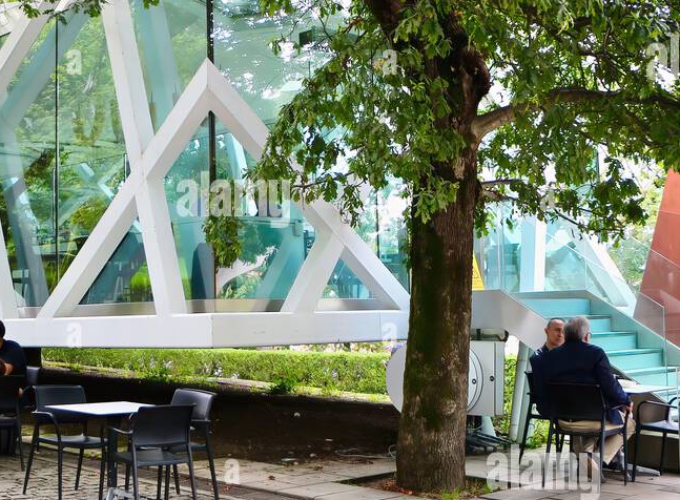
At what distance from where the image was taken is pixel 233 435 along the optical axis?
1312cm

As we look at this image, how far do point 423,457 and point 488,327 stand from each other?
385 centimetres

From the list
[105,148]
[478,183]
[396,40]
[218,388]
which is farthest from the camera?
[218,388]

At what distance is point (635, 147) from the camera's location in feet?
30.0

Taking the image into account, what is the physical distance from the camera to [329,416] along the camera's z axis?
15370 mm

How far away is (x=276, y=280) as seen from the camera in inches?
445

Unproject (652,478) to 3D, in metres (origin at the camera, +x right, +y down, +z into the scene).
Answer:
(3.11, 2.30, 10.37)

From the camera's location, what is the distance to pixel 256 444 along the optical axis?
40.5ft

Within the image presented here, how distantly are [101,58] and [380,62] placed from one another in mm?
4893

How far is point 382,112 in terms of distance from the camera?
7.81 meters

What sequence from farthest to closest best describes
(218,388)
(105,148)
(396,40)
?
(218,388) → (105,148) → (396,40)

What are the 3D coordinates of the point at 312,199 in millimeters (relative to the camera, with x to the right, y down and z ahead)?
(-247, -450, 8782)

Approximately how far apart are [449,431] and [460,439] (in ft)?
0.46

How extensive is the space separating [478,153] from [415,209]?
142 cm

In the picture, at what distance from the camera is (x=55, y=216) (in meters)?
12.4

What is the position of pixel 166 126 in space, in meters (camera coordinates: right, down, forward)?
(-1.94, -1.39, 10.98)

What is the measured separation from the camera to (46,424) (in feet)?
40.8

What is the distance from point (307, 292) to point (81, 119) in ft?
11.8

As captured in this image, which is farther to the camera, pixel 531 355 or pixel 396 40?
pixel 531 355

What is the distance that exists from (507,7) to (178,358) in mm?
15113

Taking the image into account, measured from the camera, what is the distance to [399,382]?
1120 cm

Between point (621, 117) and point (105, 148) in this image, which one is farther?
point (105, 148)
